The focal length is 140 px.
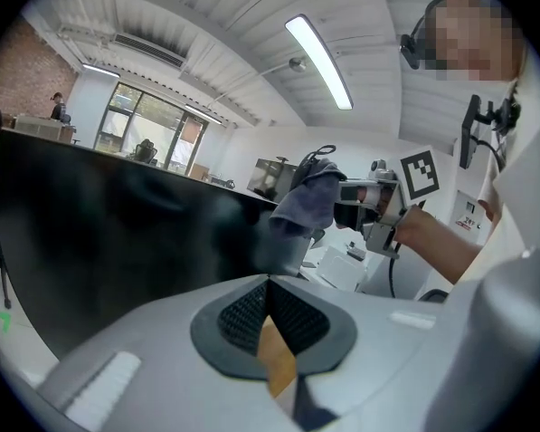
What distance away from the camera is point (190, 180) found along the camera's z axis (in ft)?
0.425

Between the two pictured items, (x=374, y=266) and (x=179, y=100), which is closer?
(x=374, y=266)

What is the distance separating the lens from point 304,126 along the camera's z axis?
2493mm

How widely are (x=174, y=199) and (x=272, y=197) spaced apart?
2.157 meters

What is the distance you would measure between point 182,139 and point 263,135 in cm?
286.9

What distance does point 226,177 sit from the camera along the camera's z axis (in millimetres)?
3995

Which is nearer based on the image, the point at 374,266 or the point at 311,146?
the point at 374,266

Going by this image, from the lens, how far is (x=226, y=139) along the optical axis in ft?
13.980

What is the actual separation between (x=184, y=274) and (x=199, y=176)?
16.531 ft

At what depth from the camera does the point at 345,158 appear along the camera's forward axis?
1.951 metres

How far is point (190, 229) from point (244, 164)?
12.120 feet

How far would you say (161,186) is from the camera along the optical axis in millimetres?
110

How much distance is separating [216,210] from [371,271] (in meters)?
1.476

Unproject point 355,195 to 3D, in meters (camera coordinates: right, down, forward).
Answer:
(0.121, -0.029, 0.175)

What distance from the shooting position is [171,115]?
3.139m

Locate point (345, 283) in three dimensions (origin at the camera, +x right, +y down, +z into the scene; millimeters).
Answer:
(508, 461, 818)

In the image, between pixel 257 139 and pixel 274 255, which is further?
pixel 257 139

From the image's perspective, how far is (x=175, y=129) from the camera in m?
3.434

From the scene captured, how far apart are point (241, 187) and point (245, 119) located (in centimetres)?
192.3

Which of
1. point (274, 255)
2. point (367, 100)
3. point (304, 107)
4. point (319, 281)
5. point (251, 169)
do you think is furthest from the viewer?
point (251, 169)

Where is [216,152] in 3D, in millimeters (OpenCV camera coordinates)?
(-1914, -2282, 4437)

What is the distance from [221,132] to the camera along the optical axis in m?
4.251

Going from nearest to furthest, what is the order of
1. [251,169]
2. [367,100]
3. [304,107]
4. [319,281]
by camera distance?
1. [319,281]
2. [367,100]
3. [304,107]
4. [251,169]
